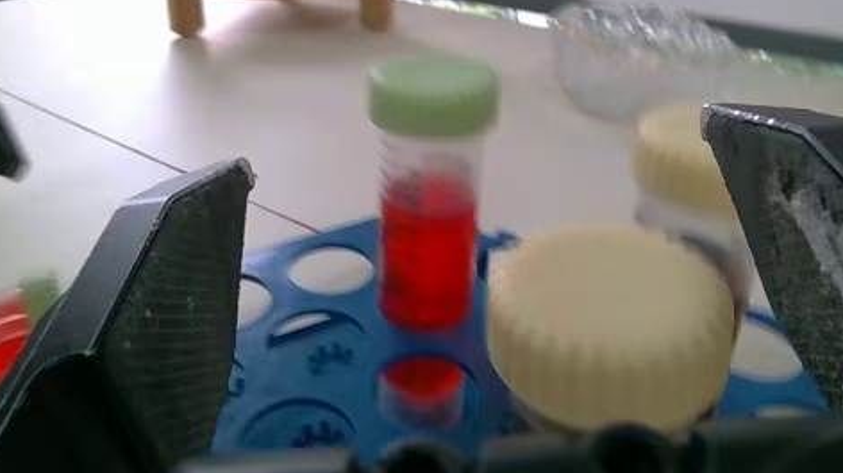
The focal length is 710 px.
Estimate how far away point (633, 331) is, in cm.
10.7
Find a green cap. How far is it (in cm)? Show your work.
Position in the image: (433, 97)
Opposite edges: (370, 96), (499, 96)
Size in pixels = 499 - 370 = 129 px
Physical size ≈ 3.0 cm
Depth = focal length × physical size / size in pixels = 710 × 3.0 / 129 = 16.5 cm
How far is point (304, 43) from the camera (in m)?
0.607
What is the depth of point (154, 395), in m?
0.067
